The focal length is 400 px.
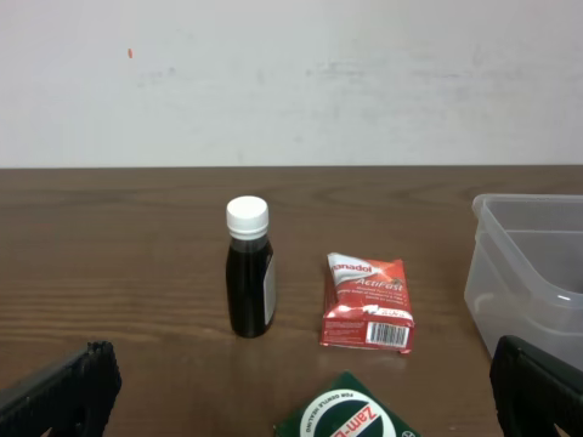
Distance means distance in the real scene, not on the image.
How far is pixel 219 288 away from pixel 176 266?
0.059 metres

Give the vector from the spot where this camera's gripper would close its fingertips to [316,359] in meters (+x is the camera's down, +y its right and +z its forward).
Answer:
(0.075, 0.019, 0.209)

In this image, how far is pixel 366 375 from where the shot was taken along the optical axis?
0.290 metres

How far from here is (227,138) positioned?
0.594 meters

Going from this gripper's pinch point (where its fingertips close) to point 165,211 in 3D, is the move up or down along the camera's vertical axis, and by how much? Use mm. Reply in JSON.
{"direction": "up", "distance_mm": 42}

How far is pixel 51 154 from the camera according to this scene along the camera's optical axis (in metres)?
0.605

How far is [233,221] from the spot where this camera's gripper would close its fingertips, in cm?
18.6

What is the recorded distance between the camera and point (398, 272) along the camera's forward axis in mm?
339

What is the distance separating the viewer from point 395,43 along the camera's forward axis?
0.526 metres

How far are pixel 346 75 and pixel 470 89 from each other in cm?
18.0

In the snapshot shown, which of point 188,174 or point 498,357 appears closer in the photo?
point 498,357

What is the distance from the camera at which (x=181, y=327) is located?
0.334m

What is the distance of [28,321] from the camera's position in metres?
0.340

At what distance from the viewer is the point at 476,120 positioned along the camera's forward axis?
1.916 feet

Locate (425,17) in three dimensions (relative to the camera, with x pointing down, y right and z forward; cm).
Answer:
(-26.2, 17.5, 51.0)

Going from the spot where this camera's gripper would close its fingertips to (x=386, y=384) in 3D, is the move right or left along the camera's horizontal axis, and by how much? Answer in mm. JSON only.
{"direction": "right", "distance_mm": 69}

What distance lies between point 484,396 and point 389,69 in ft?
1.402

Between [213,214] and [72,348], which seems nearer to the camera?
[72,348]

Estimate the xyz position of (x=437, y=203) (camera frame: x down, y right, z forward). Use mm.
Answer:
(-20, 193, 518)

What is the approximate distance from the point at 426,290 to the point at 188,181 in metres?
0.367

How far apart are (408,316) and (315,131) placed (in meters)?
0.362

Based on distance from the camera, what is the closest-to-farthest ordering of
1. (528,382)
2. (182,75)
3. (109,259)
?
(528,382)
(109,259)
(182,75)

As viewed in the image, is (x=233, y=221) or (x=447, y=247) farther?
(x=447, y=247)

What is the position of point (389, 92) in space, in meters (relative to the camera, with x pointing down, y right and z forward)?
(-0.179, 0.139, 0.560)

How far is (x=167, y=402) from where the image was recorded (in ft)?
0.897

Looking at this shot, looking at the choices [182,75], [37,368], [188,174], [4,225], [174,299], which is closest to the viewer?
[37,368]

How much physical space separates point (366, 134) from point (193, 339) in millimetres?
402
